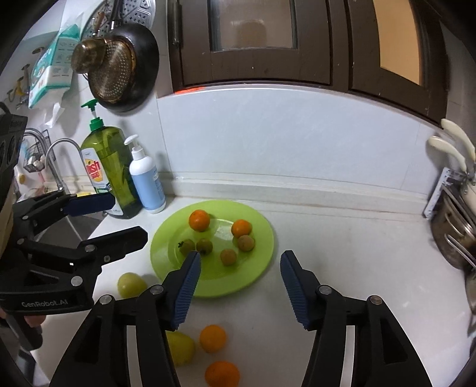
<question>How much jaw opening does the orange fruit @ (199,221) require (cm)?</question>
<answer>Just about 4.0 centimeters.</answer>
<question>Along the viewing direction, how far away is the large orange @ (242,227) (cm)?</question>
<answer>Roughly 31.9 centimeters from the viewpoint.</answer>
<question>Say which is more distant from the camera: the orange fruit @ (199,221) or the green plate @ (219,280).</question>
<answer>That would be the orange fruit.</answer>
